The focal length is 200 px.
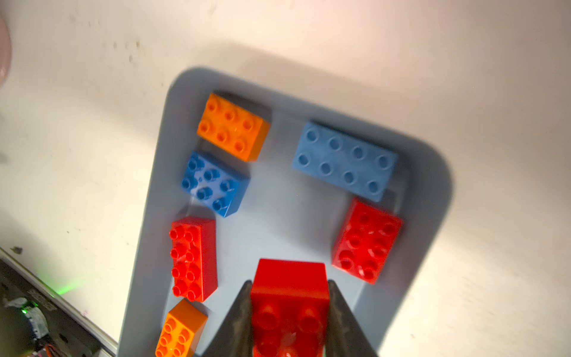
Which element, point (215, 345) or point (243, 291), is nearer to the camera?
point (215, 345)

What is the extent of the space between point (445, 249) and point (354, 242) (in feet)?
0.224

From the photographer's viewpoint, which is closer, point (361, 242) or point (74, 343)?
point (361, 242)

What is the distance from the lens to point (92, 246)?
22.7 centimetres

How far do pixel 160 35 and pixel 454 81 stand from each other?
0.772 feet

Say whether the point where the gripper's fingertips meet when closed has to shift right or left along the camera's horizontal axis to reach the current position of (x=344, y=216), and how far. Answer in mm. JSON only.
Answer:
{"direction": "right", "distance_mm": 45}

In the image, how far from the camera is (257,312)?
0.077 metres

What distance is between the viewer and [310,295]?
3.01 inches

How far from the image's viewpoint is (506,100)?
128 millimetres

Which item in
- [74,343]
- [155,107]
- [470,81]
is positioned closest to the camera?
[470,81]

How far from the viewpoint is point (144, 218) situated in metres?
0.162

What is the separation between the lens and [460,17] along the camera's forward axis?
0.128 metres

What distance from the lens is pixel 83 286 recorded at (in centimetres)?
23.9

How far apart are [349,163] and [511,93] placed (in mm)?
109

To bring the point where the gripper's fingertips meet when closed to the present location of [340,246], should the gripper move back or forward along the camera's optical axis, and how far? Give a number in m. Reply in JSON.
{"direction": "forward", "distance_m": 0.049}

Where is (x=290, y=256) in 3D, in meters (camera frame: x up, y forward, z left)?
(-0.064, 0.173, -0.003)

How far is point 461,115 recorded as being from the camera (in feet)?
0.439

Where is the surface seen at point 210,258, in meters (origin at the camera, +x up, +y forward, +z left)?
(-0.068, 0.180, 0.070)

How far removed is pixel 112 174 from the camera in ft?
0.680

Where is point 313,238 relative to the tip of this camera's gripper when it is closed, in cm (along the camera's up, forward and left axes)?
(0.4, 7.1, -2.1)

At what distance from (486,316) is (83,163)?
0.386 m

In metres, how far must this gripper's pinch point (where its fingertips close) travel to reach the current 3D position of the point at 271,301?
0.021

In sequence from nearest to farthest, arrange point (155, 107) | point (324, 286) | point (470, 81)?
1. point (324, 286)
2. point (470, 81)
3. point (155, 107)

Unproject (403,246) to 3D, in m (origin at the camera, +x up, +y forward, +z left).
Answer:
(-0.042, 0.129, -0.075)

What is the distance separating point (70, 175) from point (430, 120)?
35.2 centimetres

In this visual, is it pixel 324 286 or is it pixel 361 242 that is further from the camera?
pixel 361 242

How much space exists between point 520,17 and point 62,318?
0.506m
